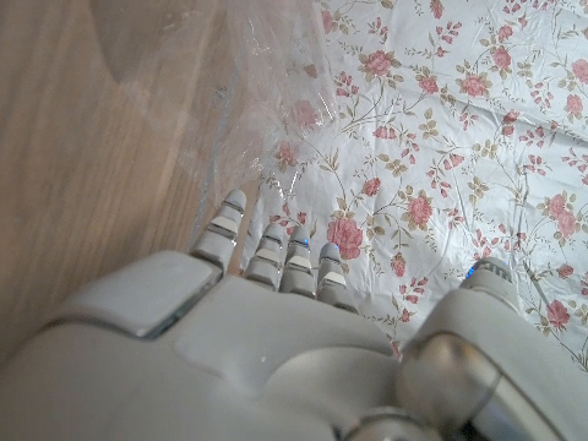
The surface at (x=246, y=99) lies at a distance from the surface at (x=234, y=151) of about 6.5 centimetres.
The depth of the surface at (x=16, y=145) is 11.2 centimetres.
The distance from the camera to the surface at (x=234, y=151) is 35.9 centimetres.
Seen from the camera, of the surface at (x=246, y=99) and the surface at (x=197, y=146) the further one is the surface at (x=246, y=99).
